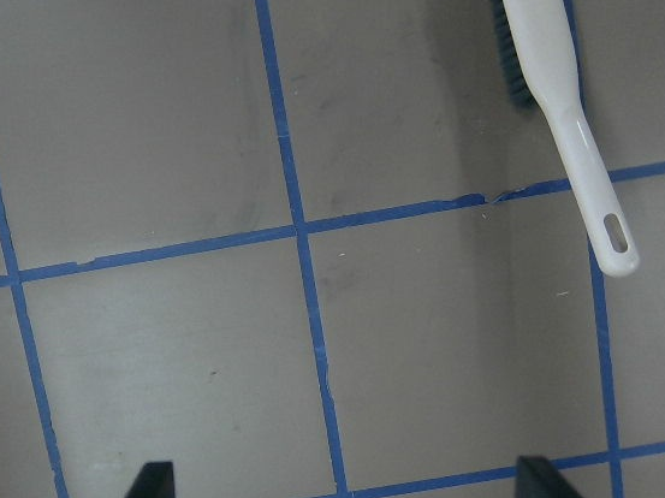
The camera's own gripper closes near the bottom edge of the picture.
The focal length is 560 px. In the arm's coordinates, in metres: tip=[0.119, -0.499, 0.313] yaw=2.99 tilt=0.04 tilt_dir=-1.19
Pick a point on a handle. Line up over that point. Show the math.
Handle: at (609, 233)
Spot straight below the gripper: (324, 317)
Offset right in the picture: about 0.192 m
Offset up in the picture: about 0.067 m
Picture right, in the arm's axes = (cos(yaw), sin(yaw)) = (cos(2.99), sin(2.99)) = (-0.989, 0.151)
Picture up, in the arm's axes = (-sin(yaw), cos(yaw)) = (-0.151, -0.989)
Move = offset right * picture right + offset up * picture up = 0.192 * (-0.989, 0.151) + 0.067 * (-0.151, -0.989) = (-0.200, -0.037) m
Target = tip + move = (0.119, -0.499) + (-0.200, -0.037) = (-0.081, -0.536) m
Distance to move = sqrt((-0.200)^2 + (-0.037)^2) = 0.203 m
Lined up before the move (within 0.02 m)? 0.203 >= 0.02, so no
